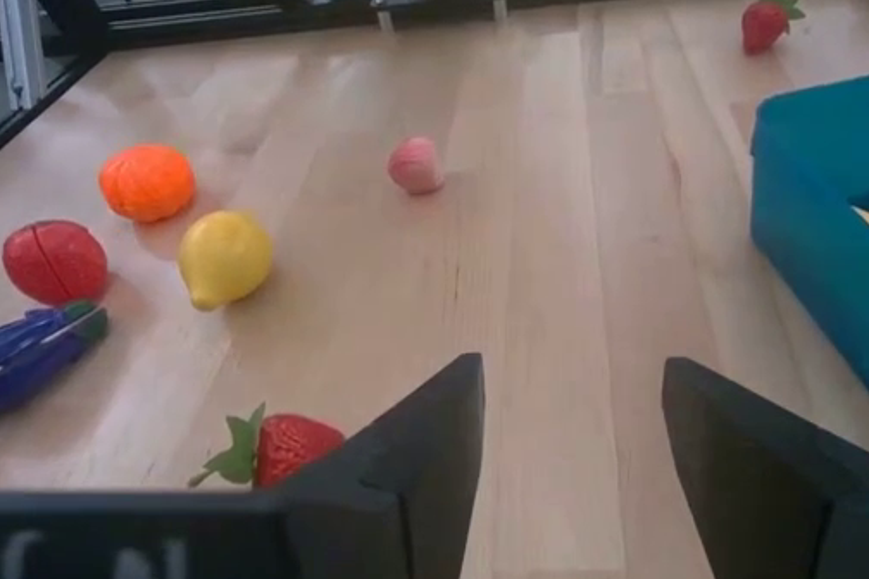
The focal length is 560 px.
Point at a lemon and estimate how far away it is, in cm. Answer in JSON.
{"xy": [223, 259], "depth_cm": 28.0}
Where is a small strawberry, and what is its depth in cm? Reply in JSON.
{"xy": [771, 23], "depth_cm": 40.3}
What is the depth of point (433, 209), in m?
0.34
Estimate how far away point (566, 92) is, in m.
0.41
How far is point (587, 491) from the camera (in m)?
0.21
